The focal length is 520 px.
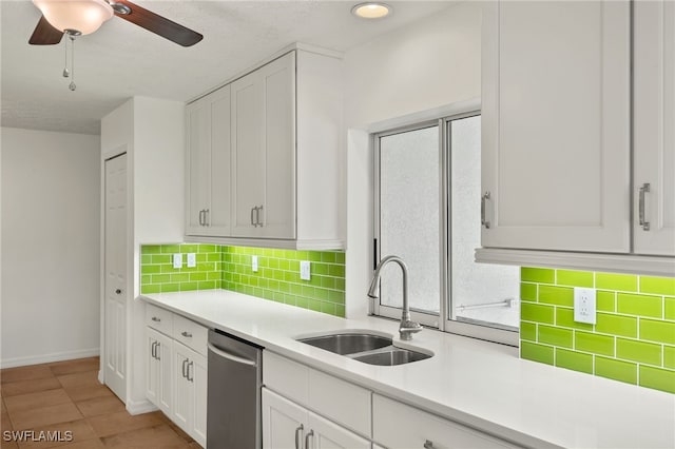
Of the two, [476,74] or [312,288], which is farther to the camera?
[312,288]

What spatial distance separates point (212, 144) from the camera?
12.1 feet

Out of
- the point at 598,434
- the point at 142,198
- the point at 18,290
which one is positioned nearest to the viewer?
the point at 598,434

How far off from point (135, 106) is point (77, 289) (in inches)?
103

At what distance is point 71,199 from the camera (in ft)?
18.0

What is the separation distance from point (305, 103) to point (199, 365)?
65.4 inches

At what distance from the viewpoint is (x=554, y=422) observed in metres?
1.40

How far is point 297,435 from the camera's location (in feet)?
7.18

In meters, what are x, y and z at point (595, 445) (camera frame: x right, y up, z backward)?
(0.63, -0.54, -1.26)

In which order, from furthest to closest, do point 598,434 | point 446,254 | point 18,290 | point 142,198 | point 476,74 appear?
point 18,290, point 142,198, point 446,254, point 476,74, point 598,434

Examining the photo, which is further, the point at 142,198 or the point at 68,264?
the point at 68,264

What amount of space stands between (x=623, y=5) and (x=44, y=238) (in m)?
5.55

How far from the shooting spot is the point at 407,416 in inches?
66.2

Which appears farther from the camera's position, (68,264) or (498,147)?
(68,264)

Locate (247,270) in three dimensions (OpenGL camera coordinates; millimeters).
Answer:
(-706, -359, -4035)

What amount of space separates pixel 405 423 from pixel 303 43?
2.03m

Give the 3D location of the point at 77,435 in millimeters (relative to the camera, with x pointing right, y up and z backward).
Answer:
(-1779, -1447, -3527)

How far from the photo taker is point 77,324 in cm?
552

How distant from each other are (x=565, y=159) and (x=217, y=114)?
265 cm

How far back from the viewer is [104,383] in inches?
182

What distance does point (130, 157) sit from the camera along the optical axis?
3963 mm

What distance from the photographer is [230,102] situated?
346 cm

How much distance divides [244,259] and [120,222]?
1105mm
